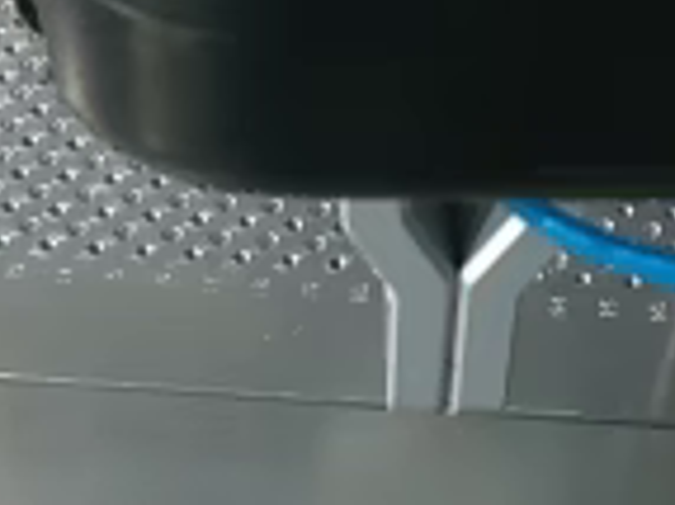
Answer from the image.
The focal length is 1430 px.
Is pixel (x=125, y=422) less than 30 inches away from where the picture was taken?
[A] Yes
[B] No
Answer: [A]
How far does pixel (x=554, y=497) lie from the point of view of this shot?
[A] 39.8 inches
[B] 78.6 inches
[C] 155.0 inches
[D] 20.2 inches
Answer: [D]
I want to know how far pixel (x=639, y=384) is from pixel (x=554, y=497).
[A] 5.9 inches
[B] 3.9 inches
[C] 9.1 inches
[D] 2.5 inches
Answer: [D]
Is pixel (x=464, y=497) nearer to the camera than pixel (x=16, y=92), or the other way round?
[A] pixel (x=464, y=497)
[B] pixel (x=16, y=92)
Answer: [A]
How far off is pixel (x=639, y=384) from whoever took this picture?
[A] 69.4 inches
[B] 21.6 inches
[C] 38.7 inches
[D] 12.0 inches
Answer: [B]
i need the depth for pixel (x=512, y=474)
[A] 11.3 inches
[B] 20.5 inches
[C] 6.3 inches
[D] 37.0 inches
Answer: [B]
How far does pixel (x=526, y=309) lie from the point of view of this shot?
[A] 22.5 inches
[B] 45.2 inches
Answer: [A]
